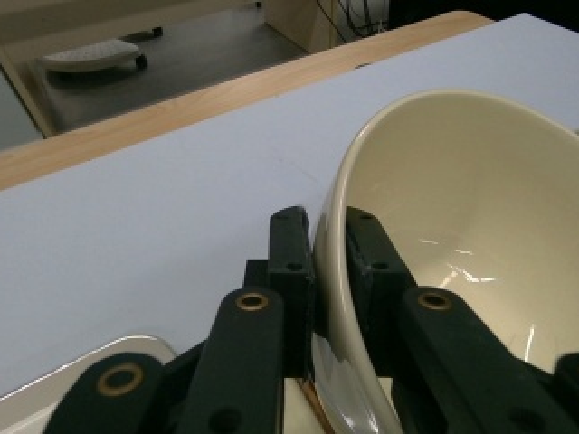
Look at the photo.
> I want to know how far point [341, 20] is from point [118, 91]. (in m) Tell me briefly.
The Euclidean distance from point [341, 20] to point [118, 91] measures 0.997 m.
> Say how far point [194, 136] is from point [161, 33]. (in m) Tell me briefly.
The estimated distance from point [161, 33] to point [194, 136] is 1.866 m.
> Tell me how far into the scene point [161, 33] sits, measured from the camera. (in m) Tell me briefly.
Measured from the camera, point [161, 33] is 1.952 m away.
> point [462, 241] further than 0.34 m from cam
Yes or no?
no
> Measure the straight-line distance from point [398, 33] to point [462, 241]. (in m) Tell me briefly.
Straight-line distance, point [398, 33] to point [462, 241]: 0.513 m.
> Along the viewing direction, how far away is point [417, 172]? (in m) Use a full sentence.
The distance between the camera and point [417, 172] comes out to 0.120 m.
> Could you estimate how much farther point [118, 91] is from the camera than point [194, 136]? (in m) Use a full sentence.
With point [194, 136] set to zero depth, point [118, 91] sits at 1.209 m.
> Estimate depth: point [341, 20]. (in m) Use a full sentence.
In this image, the depth of point [341, 20] is roughly 1.718 m.
